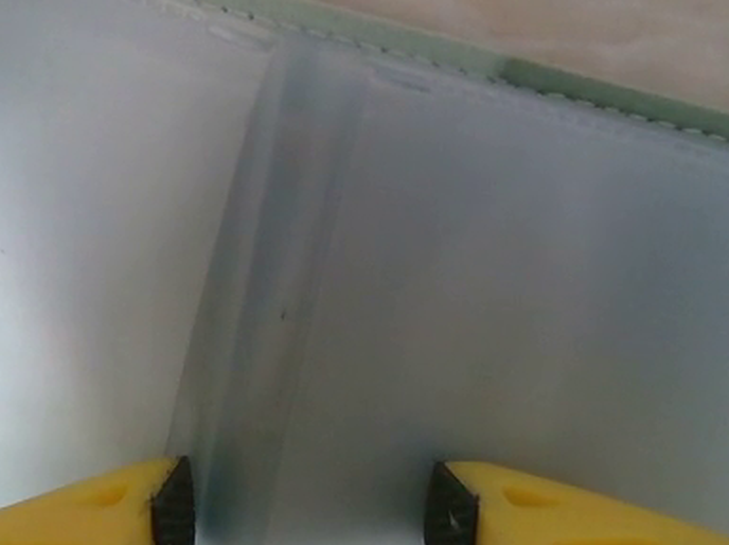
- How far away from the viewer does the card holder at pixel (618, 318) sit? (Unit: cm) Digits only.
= 8.7
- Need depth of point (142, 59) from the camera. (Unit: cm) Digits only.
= 7.9
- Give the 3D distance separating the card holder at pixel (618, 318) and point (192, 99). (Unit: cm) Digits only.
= 5.4
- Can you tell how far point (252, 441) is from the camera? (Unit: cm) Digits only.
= 9.0
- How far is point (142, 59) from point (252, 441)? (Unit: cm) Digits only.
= 4.6
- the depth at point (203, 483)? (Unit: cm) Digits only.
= 9.3
